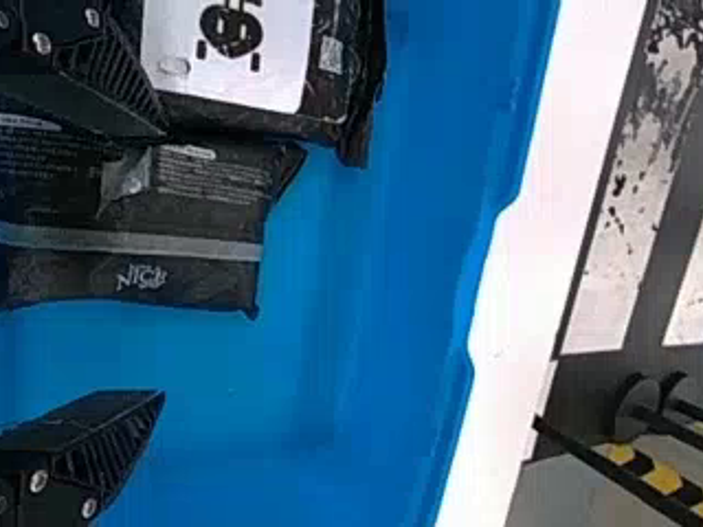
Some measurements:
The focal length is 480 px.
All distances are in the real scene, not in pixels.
The distance from point <361, 374> to point <260, 301> is 7.9 centimeters.
Point <260, 301> is at a depth of 25.6 centimeters.
The range from the camera to point <240, 218> is 21.5 centimeters.
From the look of it, point <451, 451> is 25.5 centimeters from the camera.
The distance from point <572, 196> to point <284, 391> is 26.1 centimeters.
